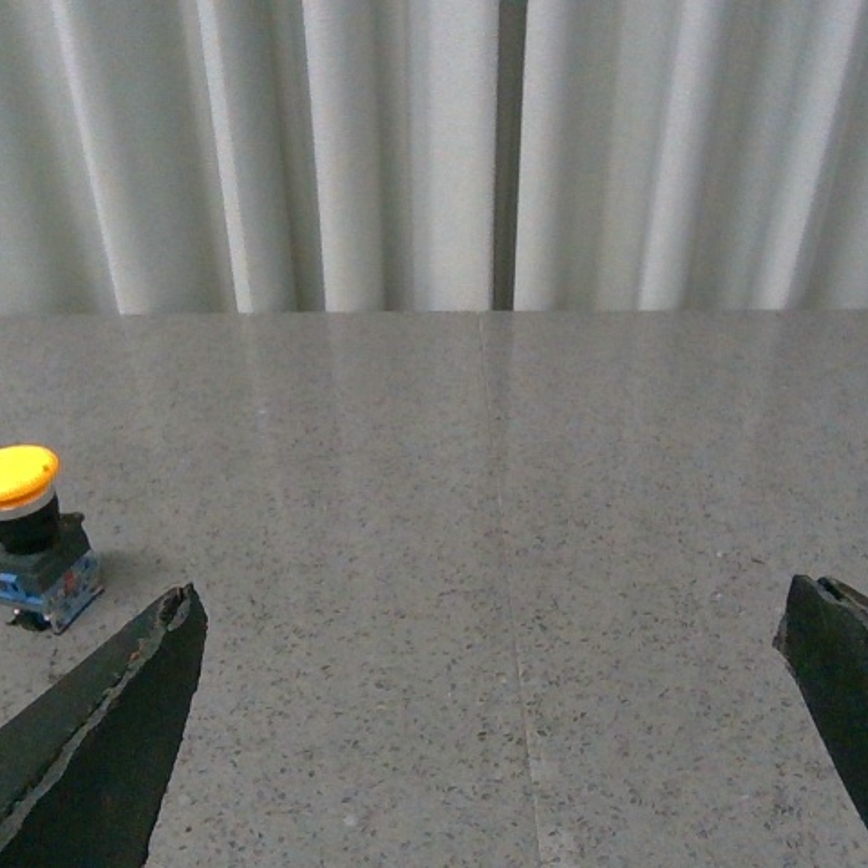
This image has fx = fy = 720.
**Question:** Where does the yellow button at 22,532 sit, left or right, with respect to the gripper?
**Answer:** Left.

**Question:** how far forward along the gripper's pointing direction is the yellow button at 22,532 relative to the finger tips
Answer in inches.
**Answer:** 6.2 inches.

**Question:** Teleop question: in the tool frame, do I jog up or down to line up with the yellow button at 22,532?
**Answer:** Down.

